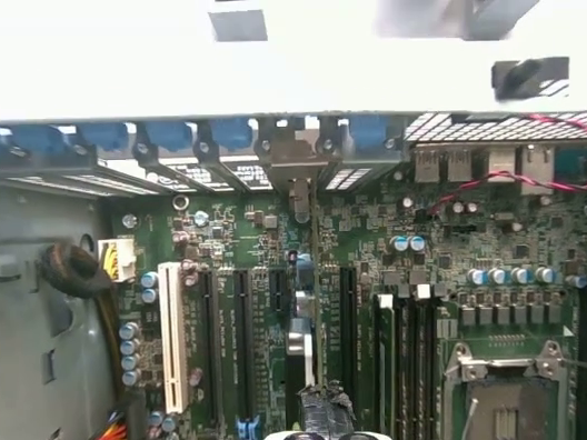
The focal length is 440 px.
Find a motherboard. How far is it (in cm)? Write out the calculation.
Pixel: (396, 295)
Edges: (119, 288), (580, 320)
Apparent size = sqrt((580 - 119)^2 + (320 - 288)^2) = 462 px
True size: about 27.7 cm
Distance = focal length * true size / apparent size = 440 * 27.7 / 462 = 26.4 cm
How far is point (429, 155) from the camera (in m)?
0.236
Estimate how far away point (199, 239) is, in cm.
25.5
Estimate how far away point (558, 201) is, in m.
0.256
